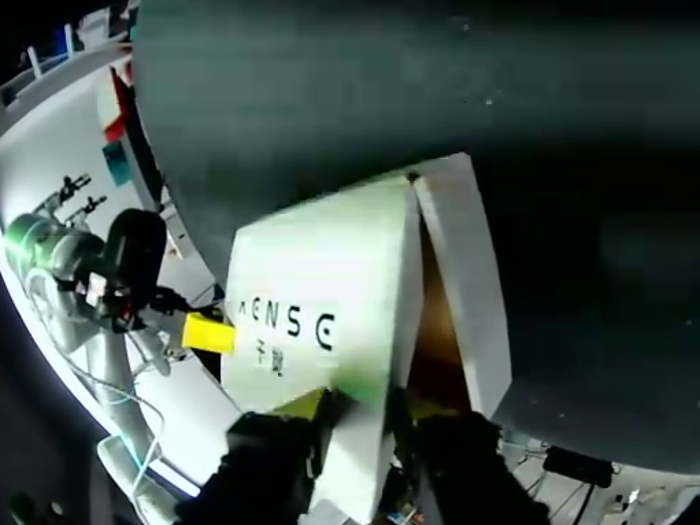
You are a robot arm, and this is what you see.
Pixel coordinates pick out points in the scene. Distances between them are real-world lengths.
line length point column 308, row 328 to point column 473, row 195 ... 9.7cm
point column 322, row 373 range from camera ... 12.5cm
nearer of point column 458, row 151 and point column 308, row 328 ... point column 458, row 151
farthest of point column 156, row 352 and point column 471, row 266 ... point column 156, row 352
depth order point column 473, row 195 vs point column 152, row 147 - farther ... point column 152, row 147
true distance point column 458, row 151 to point column 322, row 373 ... 11.6cm
